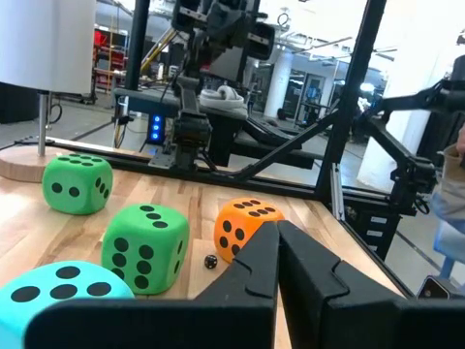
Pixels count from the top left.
If the orange die at column 244, row 212 were in the middle of the frame, which direction, left or right, would the camera turn to put the teal die at column 64, row 280 there instead?
=> Left.
In the camera image, is it false that the teal die at column 64, row 280 isn't on the orange die at column 244, row 212's right?
=> No.
By the rule that equal-sized things look smaller with distance, which of two equal-sized objects at these positions would seem smallest, the teal die at column 64, row 280 or the orange die at column 244, row 212?
=> The orange die.
Pulled directly away from the camera, would the teal die at column 64, row 280 lead the way ahead of the orange die at column 244, row 212?
=> No.
